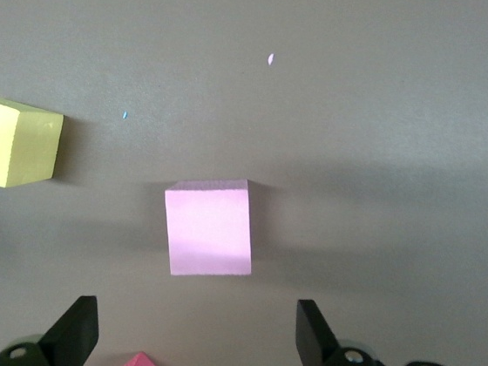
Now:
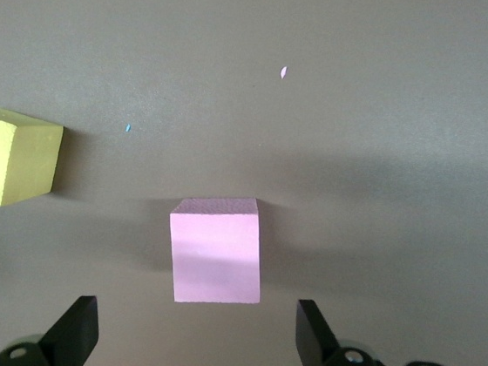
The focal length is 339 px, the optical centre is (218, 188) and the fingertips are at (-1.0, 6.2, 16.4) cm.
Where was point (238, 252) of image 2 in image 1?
[229, 225]
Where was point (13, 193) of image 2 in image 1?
[17, 175]
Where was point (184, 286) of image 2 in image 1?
[179, 258]
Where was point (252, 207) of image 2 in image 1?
[242, 184]
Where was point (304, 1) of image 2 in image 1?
out of view
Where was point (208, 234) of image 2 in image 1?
[201, 209]
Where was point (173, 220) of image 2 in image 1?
[168, 197]
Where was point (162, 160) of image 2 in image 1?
[158, 145]
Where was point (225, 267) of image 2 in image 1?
[217, 240]
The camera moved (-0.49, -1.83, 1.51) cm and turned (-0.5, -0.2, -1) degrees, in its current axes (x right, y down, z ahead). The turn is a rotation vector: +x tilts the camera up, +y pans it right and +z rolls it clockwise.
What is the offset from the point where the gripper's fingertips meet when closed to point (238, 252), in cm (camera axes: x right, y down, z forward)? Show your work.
Match in image 1: (229, 225)
Lens distortion: small
Corrected for the turn = (229, 225) rotated by (0.5, 0.2, 1) degrees = (230, 222)
Shift in y = 222 - 252 = -30 px
Pixels from centre = 222 - 188 = 34 px
Depth = (focal length * move down - pixels from centre * move ahead) / shift = (339 * (-1.83) - 34 * 1.51) / (-30) = (-620.37 - 51.34) / (-30) = -671.71 / (-30) = 22.4 cm
Right of the camera = (x - centre x) * depth / focal length = (238 - 218) * 22.4 / 339 = 1.3 cm
Down from the camera = (y - centre y) * depth / focal length = (252 - 188) * 22.4 / 339 = 4.2 cm
Offset = (right, down, depth) - fingertips = (1.3, 4.2, 22.4) - (-1.0, 6.2, 16.4) = (2.3, -2.0, 6.0) cm
Between the fingers? no
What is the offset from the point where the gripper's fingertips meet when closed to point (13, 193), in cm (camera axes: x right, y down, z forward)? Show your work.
Match in image 1: (17, 175)
Lens distortion: small
Corrected for the turn = (17, 175) rotated by (0.5, 0.2, 1) degrees = (19, 169)
Shift in y = 169 - 193 = -24 px
Pixels from centre = 169 - 188 = -19 px
Depth = (focal length * move down - pixels from centre * move ahead) / shift = (339 * (-1.83) - (-19) * 1.51) / (-24) = (-620.37 - (-28.69)) / (-24) = -591.68 / (-24) = 24.7 cm
Right of the camera ≈ -15.2 cm
Down from the camera ≈ 0.3 cm
Offset = (right, down, depth) - fingertips = (-15.2, 0.3, 24.7) - (-1.0, 6.2, 16.4) = (-14.2, -5.9, 8.3) cm
Between the fingers? no
